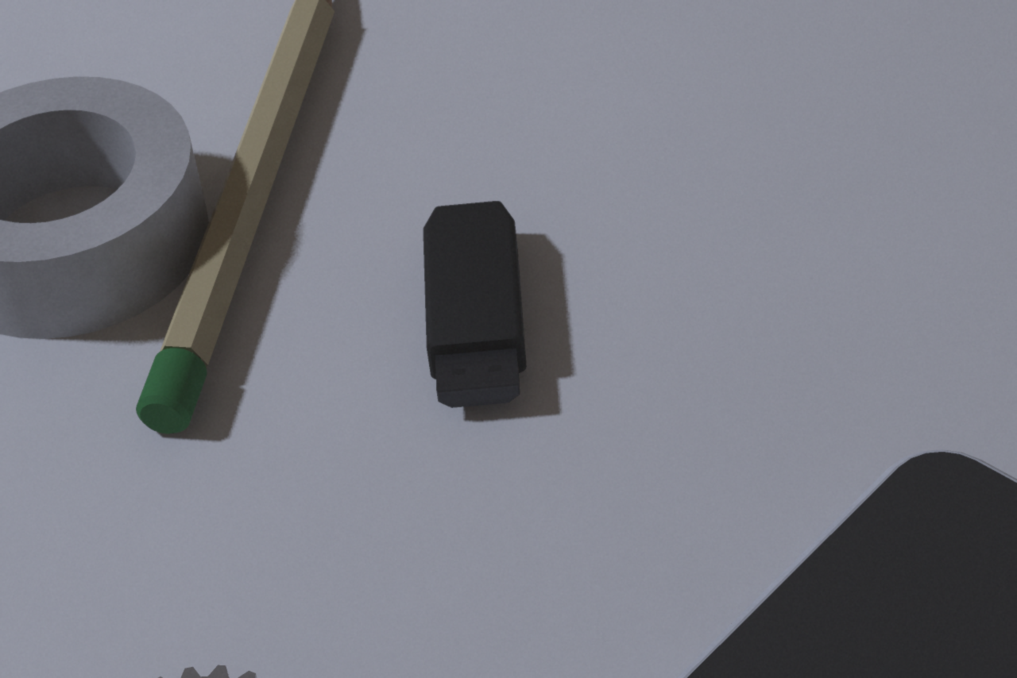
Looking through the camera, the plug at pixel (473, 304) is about 15 in away.
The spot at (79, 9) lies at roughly 19 in from the camera.
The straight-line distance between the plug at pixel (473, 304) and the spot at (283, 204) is 2 in.
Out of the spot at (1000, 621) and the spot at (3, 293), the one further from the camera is the spot at (3, 293).
